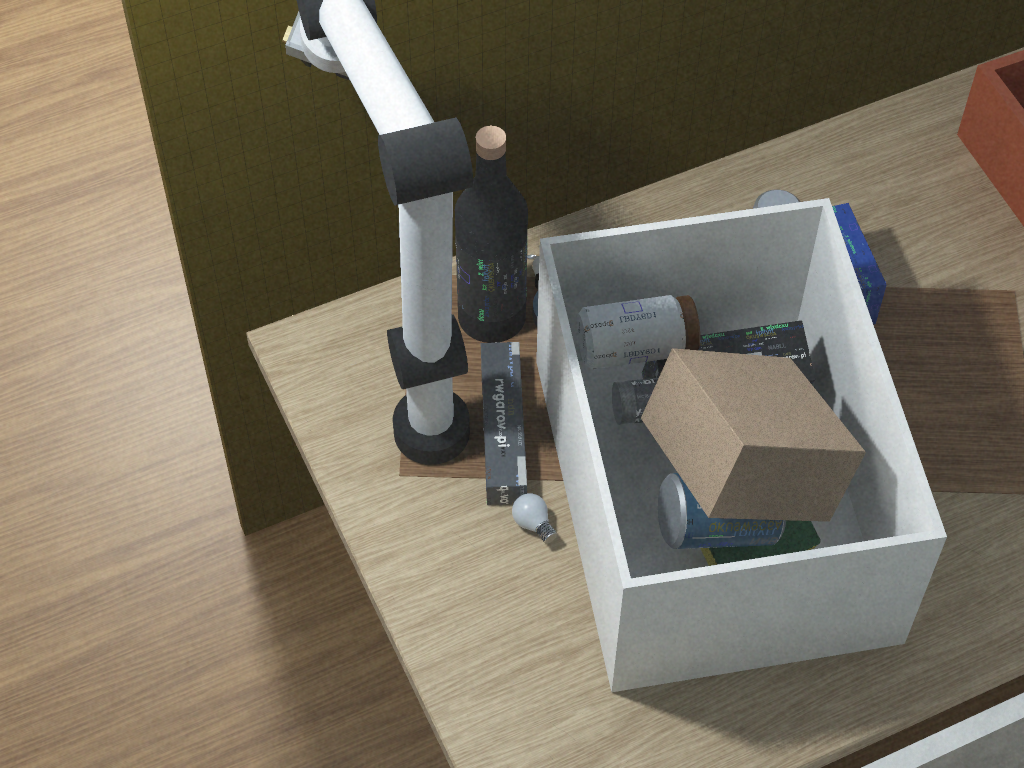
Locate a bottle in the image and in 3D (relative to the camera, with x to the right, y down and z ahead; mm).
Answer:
(491,246), at (-21, -142, 1991)

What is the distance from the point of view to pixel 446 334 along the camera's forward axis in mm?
1883

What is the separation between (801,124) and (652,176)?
0.239m

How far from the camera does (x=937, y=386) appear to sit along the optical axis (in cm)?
210.7

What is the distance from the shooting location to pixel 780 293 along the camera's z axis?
208.1 centimetres

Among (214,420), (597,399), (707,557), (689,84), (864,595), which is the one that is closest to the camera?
(864,595)

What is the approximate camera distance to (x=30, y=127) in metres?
3.416

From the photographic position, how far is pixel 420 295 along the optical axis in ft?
5.903

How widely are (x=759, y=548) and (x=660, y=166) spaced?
872 mm

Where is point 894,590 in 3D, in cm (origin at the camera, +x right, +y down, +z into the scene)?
(36.2, 19.5, 182.7)

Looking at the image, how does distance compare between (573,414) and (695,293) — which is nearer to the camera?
(573,414)

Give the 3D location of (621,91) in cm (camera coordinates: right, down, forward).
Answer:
(14.2, -37.9, 250.4)

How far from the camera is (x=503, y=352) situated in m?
2.083

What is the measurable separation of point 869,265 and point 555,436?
1.290 feet

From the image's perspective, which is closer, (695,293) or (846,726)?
(846,726)

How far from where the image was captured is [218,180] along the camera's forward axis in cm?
229.5

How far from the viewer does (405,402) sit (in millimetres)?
2050

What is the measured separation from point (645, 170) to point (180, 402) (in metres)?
0.895

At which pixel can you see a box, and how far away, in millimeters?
(751, 436), 1768 millimeters
